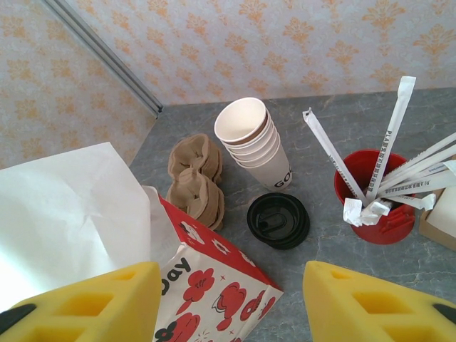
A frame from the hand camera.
For a robot that picked up the black lid at (278, 216), which way would it carry it to reach the red cup at (393, 227), left or right in the frame?
Right
Is the black lid at (278, 216) wider than what fits between fingers that open to 20 cm?
No
